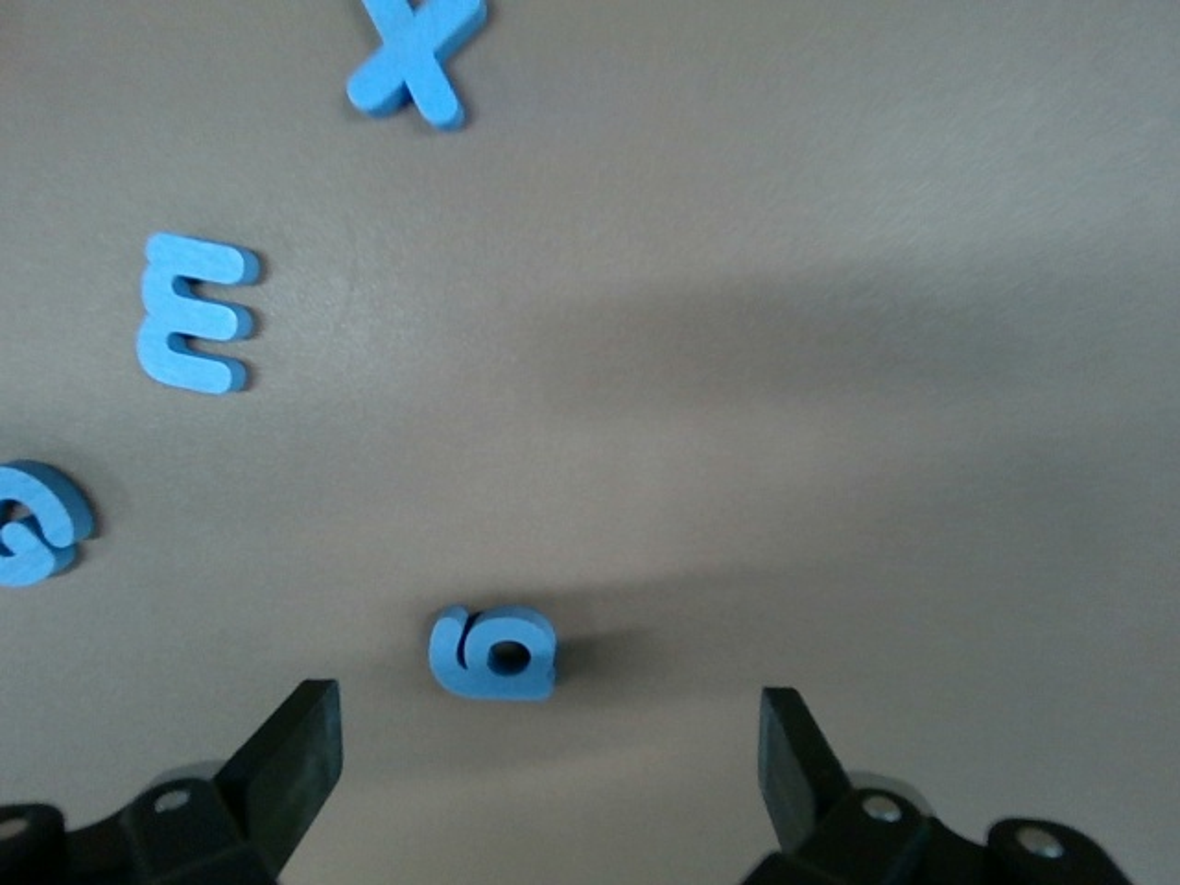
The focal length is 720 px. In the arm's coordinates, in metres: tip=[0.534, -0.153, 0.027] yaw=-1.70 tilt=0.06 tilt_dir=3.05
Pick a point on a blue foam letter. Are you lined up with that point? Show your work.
Blue foam letter: pixel (469, 668)
Going straight down, the gripper lands at: (556, 667)
Error right in the picture ≈ -0.023 m
Error up in the picture ≈ 0.001 m
Picture right, in the arm's axes = (cos(yaw), sin(yaw)) = (cos(-1.70), sin(-1.70)) = (-0.129, -0.992)
Picture up, in the arm's axes = (-sin(yaw), cos(yaw)) = (0.992, -0.129)
Move = error right × picture right + error up × picture up = -0.023 × (-0.129, -0.992) + 0.001 × (0.992, -0.129) = (0.004, 0.023) m
New position = tip + move = (0.534, -0.153) + (0.004, 0.023) = (0.538, -0.130) m
Distance to move = √(0.004² + 0.023²) = 0.023 m
Lined up (within 0.02 m)? 0.023 ≥ 0.02, so no
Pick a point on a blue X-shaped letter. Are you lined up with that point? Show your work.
Blue X-shaped letter: pixel (424, 35)
Going straight down, the gripper lands at: (556, 667)
Error right in the picture ≈ -0.025 m
Error up in the picture ≈ 0.157 m
Picture right, in the arm's axes = (cos(yaw), sin(yaw)) = (cos(-1.70), sin(-1.70)) = (-0.129, -0.992)
Picture up, in the arm's axes = (-sin(yaw), cos(yaw)) = (0.992, -0.129)
Move = error right × picture right + error up × picture up = -0.025 × (-0.129, -0.992) + 0.157 × (0.992, -0.129) = (0.159, 0.005) m
New position = tip + move = (0.534, -0.153) + (0.159, 0.005) = (0.693, -0.148) m
Distance to move = √(0.159² + 0.005²) = 0.159 m
Lined up (within 0.02 m)? 0.159 ≥ 0.02, so no
